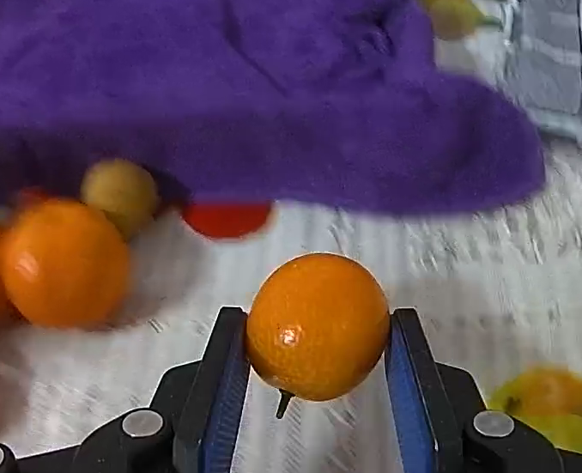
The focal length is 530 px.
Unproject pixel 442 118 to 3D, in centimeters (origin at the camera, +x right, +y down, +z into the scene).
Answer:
(4.8, -3.7, 16.2)

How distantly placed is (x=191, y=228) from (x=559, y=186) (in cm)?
13.7

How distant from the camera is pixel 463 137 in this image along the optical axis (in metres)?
0.166

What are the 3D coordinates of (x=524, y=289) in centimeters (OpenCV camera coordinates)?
(7.4, 1.8, 15.8)

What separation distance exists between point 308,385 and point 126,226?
0.100 m

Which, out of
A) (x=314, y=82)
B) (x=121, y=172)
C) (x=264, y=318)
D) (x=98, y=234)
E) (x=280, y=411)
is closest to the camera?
(x=264, y=318)

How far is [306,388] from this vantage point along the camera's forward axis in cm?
10.9

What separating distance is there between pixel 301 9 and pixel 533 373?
0.726 ft

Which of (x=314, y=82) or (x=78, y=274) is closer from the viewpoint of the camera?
(x=78, y=274)

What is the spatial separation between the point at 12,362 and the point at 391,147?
0.487ft

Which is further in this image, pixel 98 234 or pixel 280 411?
pixel 98 234

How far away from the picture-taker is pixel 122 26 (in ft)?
0.935

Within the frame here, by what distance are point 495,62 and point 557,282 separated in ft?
0.418

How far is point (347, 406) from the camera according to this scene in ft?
0.470

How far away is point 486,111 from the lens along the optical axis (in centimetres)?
16.7

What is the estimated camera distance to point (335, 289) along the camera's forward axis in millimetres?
114

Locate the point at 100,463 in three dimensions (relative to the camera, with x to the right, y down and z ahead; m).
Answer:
(-0.028, 0.034, 0.069)

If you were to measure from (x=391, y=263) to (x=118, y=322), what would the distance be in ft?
0.302

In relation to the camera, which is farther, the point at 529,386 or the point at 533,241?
the point at 533,241

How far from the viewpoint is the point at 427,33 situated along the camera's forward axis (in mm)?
196

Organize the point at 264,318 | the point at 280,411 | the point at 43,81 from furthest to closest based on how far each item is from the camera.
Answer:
the point at 43,81 → the point at 280,411 → the point at 264,318

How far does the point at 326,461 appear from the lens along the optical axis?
13.4 cm

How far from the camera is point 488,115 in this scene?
16.7 cm
